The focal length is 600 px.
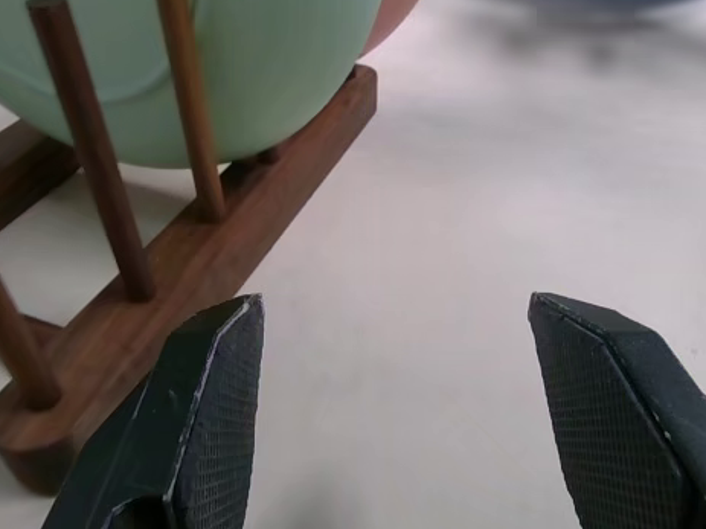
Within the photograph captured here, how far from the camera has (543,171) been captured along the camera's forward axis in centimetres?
23.5

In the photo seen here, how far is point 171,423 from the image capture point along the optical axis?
65mm

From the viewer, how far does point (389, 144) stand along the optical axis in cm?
25.0

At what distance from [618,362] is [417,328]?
0.103 metres

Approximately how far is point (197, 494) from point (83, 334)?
98mm

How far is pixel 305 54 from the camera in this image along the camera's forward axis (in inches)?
6.28

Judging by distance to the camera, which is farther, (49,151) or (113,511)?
(49,151)

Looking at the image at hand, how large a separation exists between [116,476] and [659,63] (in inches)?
13.18

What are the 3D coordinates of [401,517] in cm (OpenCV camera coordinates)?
(1.1, 5.6, 13.3)

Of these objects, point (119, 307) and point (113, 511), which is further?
point (119, 307)

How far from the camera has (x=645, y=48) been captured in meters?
0.324

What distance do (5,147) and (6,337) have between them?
0.127 m

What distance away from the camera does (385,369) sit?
164 mm

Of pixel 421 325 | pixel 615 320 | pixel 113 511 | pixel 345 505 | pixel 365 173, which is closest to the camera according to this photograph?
pixel 113 511

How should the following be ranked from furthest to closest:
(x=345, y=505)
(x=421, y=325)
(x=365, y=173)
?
(x=365, y=173)
(x=421, y=325)
(x=345, y=505)

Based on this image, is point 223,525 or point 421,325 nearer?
point 223,525

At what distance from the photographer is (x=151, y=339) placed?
150 millimetres

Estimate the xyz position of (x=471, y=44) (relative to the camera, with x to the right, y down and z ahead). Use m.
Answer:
(0.064, -0.119, 0.324)

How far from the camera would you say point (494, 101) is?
0.911ft

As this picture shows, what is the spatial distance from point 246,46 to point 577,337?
0.113 meters

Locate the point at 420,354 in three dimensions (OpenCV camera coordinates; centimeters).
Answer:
(1.9, 2.5, 16.8)

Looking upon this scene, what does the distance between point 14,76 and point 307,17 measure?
10.3 centimetres

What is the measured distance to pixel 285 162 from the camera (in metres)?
0.207
